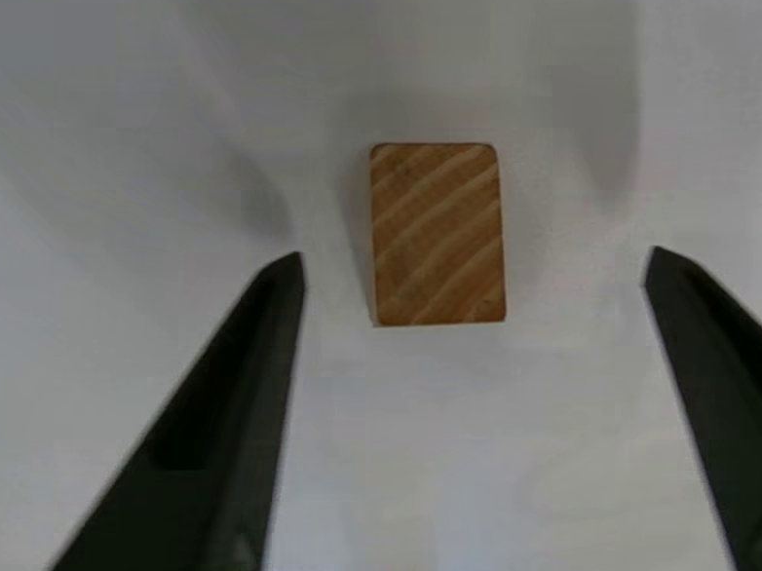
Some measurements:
How much is the width of the triangular block (m)? Number only. Answer: 0.026
In this picture, how far from the camera is the triangular block (m)? Number only. Answer: 0.122
